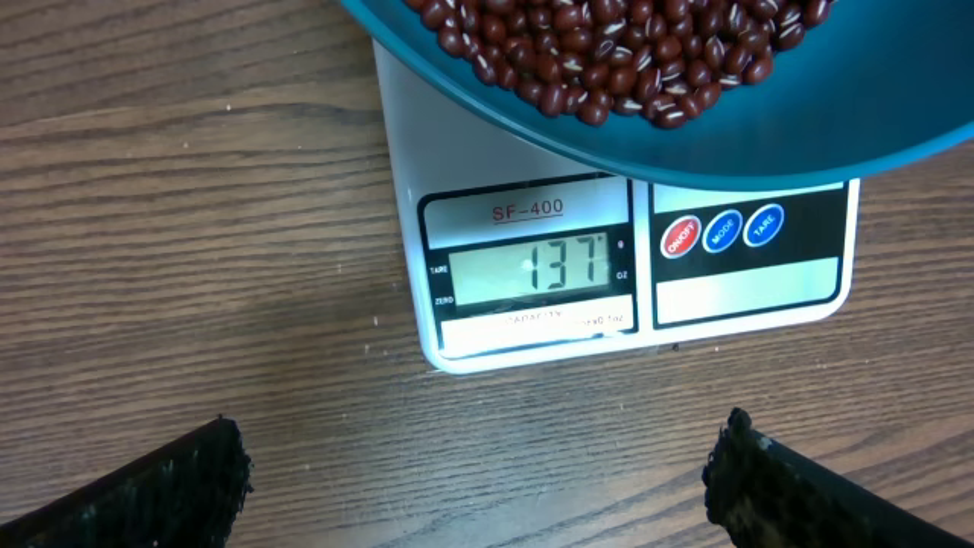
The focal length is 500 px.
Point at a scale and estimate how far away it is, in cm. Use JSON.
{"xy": [576, 261], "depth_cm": 16.3}
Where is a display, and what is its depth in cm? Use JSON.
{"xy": [528, 268], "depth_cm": 16.2}
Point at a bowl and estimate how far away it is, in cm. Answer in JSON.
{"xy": [860, 107], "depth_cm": 10.1}
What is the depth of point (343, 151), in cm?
17.0
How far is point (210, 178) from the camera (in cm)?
16.8
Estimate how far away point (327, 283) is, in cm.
17.6
